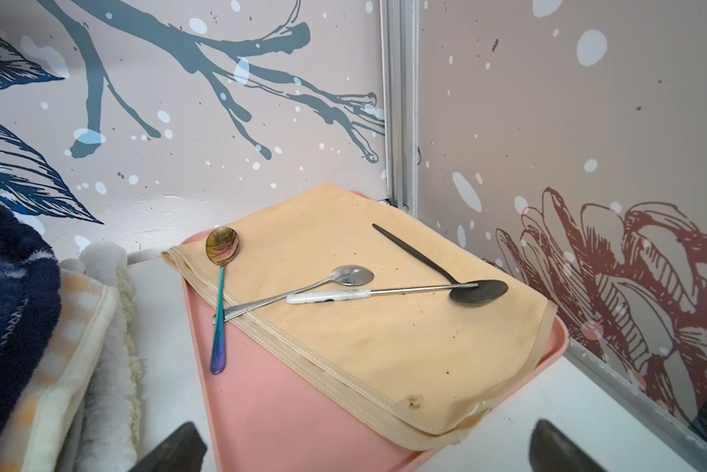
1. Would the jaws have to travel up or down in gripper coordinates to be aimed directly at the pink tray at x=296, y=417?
down
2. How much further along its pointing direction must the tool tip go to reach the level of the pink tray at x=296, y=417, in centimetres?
approx. 9.1 cm
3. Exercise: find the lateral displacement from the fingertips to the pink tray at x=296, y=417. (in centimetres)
left by 4.6 cm
